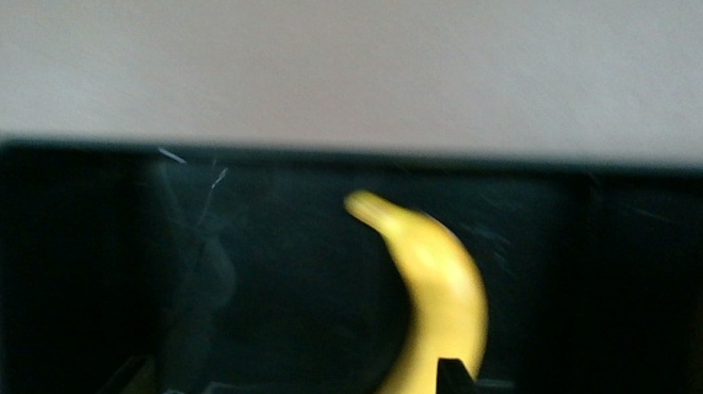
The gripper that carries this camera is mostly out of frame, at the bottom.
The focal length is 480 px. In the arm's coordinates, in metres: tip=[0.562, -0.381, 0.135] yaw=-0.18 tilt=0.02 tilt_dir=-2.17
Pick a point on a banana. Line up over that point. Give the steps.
Banana: at (432, 323)
Where the gripper would land: (311, 280)
Gap right in the image ≈ 0.067 m
Gap up in the image ≈ -0.015 m
Image right, in the arm's axes = (cos(yaw), sin(yaw)) = (cos(-0.18), sin(-0.18)) = (0.984, -0.179)
Image up, in the arm's axes = (-sin(yaw), cos(yaw)) = (0.179, 0.984)
Move = gap right * image right + gap up * image up = 0.067 * (0.984, -0.179) + (-0.015) * (0.179, 0.984) = (0.063, -0.027) m
Target = tip + move = (0.562, -0.381) + (0.063, -0.027) = (0.625, -0.408) m
Distance to move = sqrt(0.063^2 + (-0.027)^2) = 0.069 m
Already lined up (within 0.02 m)? 0.069 >= 0.02, so no
